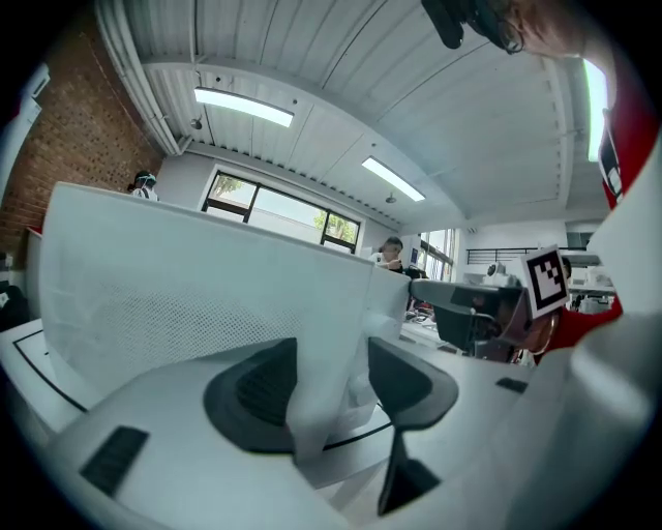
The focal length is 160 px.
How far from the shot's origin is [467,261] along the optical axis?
250.06 inches

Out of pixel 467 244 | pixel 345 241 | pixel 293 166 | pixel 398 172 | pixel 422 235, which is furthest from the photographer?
pixel 467 244

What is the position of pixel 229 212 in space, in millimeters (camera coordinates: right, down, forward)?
(-2004, -1002, 2627)

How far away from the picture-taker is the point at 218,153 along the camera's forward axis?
7.039ft

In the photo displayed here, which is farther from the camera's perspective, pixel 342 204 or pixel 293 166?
pixel 342 204

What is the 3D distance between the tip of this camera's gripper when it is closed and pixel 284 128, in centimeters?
268.7

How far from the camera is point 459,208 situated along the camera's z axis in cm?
238.3

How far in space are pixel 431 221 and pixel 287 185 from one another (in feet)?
11.30

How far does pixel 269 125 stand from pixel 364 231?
2.98 metres

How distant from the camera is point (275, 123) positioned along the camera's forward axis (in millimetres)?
1675

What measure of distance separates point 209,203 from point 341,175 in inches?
102.58

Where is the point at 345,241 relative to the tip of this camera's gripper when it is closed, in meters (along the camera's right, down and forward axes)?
(0.330, -0.616, 3.732)

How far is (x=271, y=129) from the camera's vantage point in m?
1.79

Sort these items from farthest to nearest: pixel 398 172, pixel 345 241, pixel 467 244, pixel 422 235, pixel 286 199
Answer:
pixel 467 244, pixel 422 235, pixel 345 241, pixel 286 199, pixel 398 172

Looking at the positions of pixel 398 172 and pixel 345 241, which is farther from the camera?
pixel 345 241

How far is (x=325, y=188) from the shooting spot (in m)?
3.18

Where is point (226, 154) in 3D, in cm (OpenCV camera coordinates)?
(-197.8, -204.1, 221.4)

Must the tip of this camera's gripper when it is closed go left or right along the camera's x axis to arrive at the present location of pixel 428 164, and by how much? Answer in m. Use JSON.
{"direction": "right", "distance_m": 1.412}

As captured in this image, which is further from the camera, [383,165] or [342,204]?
[342,204]

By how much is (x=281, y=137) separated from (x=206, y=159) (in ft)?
5.33

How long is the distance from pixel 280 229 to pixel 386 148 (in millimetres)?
2433

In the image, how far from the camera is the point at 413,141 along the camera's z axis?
156.9cm

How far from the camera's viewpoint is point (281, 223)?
3148 millimetres

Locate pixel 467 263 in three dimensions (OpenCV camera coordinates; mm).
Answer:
(6667, -40, 6330)

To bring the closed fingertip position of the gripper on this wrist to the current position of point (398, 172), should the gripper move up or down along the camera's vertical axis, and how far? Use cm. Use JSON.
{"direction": "up", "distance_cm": 158.4}

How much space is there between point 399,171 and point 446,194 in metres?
0.86

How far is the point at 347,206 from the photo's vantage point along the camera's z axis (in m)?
3.56
